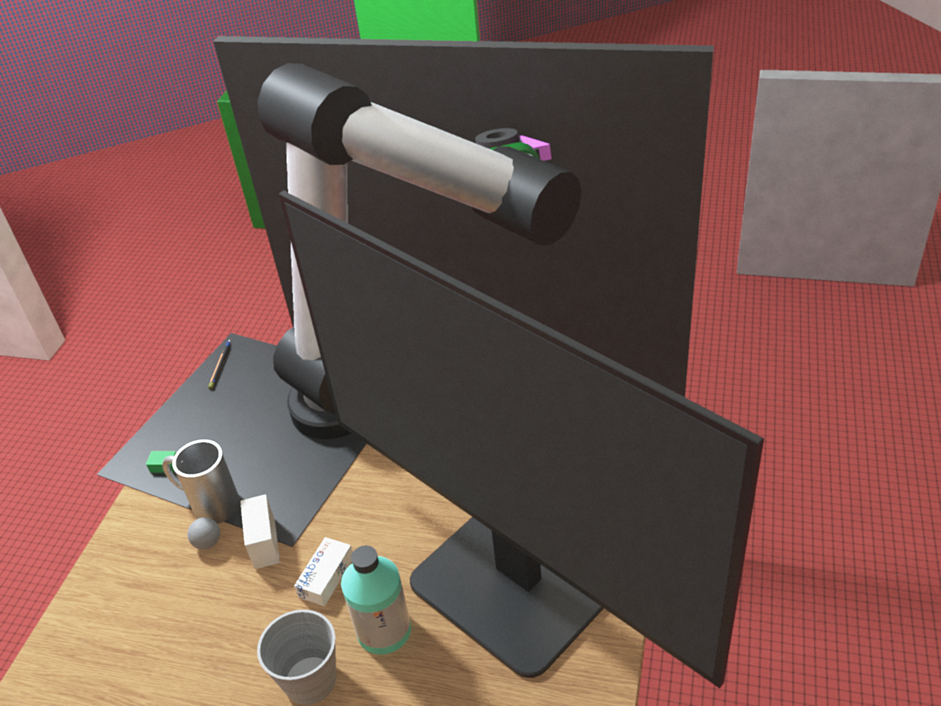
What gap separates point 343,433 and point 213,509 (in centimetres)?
22.0

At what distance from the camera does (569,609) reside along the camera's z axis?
119.6cm

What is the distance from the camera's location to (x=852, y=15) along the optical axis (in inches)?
161.71

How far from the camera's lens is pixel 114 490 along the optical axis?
2485mm

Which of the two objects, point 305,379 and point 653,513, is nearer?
point 653,513

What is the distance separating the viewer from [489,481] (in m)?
1.10

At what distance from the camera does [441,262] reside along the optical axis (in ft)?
5.83

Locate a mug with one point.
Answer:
(205, 487)

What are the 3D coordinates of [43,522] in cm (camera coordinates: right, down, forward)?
(-106.1, 42.2, 242.7)

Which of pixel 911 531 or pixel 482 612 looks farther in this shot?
pixel 911 531

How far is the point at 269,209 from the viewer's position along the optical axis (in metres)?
1.79

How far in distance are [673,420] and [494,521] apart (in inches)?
15.69

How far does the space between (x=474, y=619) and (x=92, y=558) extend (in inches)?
21.28

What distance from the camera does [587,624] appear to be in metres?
1.18

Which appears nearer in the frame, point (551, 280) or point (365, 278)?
point (365, 278)

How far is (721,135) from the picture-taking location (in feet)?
11.46

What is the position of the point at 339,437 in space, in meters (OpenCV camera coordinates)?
(-0.195, 0.125, 1.452)

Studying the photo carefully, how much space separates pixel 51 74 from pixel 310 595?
3016 millimetres
